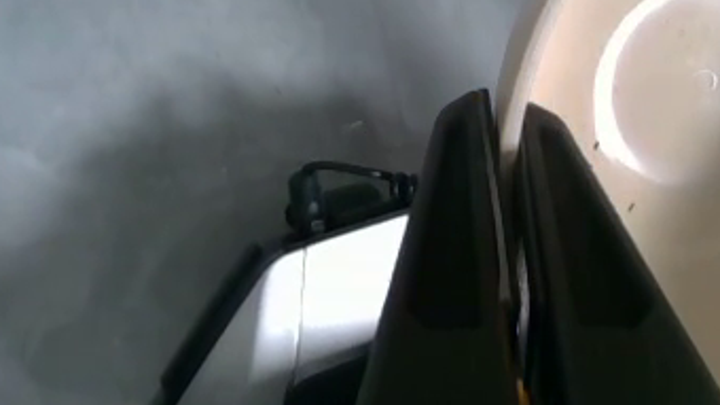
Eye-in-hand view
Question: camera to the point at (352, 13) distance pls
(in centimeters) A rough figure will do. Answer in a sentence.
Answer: Relative to the camera, the point at (352, 13) sits at a depth of 73cm.

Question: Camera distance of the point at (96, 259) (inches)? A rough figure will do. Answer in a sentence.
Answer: The point at (96, 259) sits 27in from the camera.

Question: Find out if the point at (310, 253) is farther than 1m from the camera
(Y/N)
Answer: N

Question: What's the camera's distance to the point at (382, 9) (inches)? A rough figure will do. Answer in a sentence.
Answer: The point at (382, 9) appears at a camera distance of 29in.

